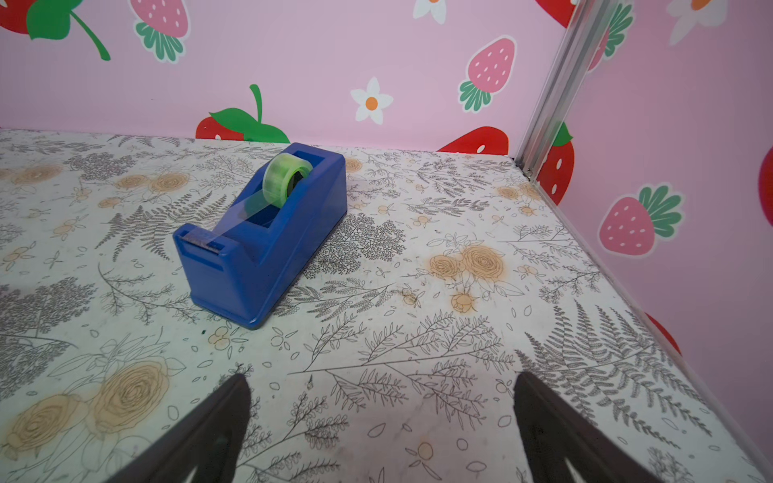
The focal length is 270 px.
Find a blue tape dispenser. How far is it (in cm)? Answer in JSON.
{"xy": [245, 260], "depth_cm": 17.3}
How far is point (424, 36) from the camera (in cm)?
37.8
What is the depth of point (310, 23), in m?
0.36
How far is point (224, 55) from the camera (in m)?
0.38
